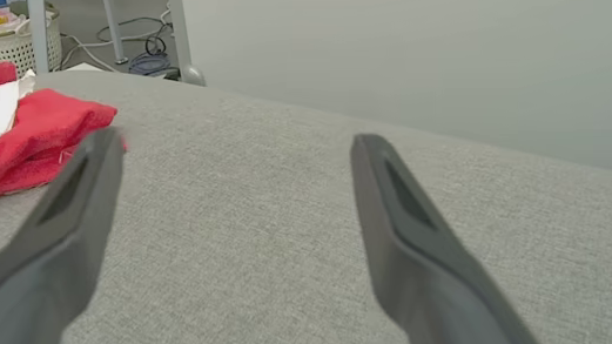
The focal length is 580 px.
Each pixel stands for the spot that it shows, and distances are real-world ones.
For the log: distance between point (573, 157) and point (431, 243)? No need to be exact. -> 23 inches
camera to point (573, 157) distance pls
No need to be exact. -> 24 inches
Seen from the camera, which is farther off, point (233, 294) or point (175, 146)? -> Point (175, 146)
